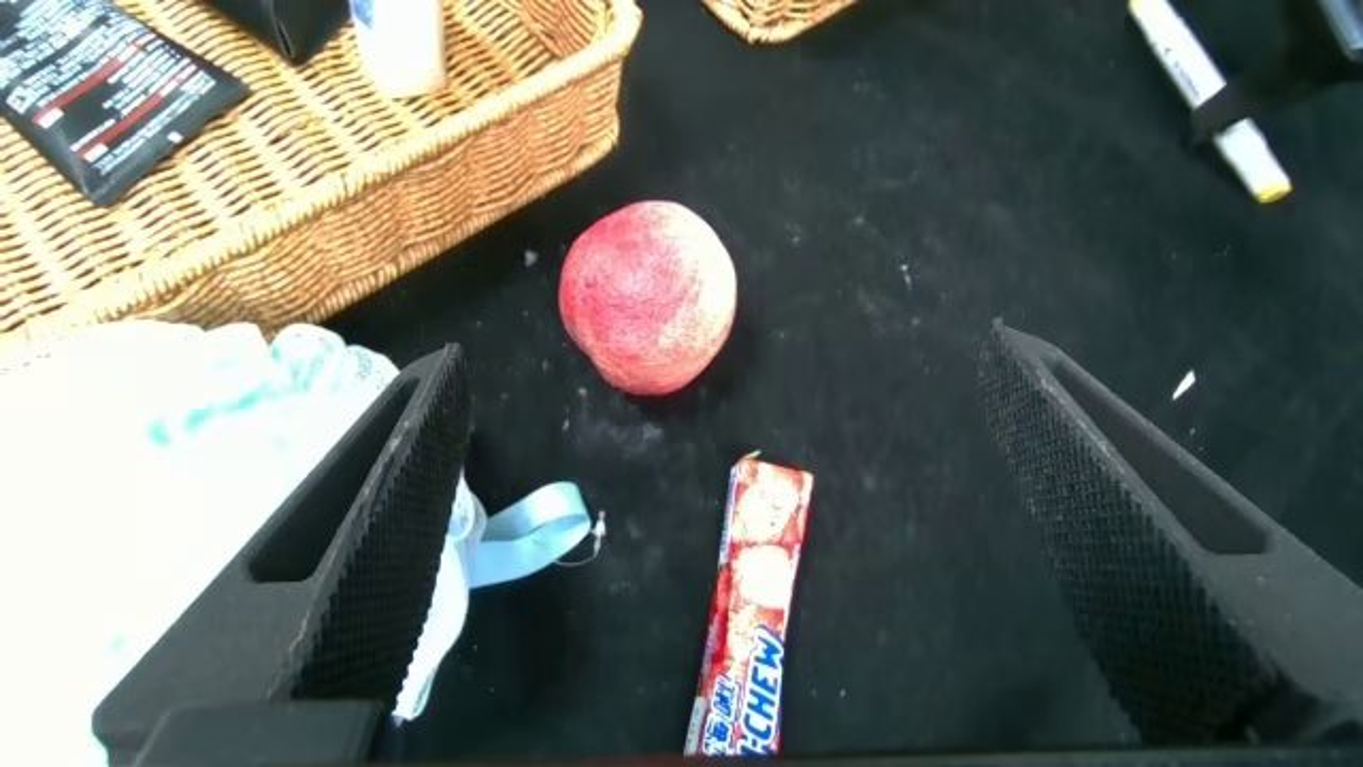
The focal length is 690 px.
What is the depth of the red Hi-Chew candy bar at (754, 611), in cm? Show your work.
Physical span ≈ 2.7 cm
Edges: (711, 604), (787, 617)
Apparent span = √((787 - 711)² + (617 - 604)²) = 77 px
Distance from the camera = focal length × physical span / apparent span = 690 × 2.7 / 77 = 24.2 cm
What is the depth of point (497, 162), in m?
0.274
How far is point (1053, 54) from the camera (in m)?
0.412
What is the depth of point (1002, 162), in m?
0.371
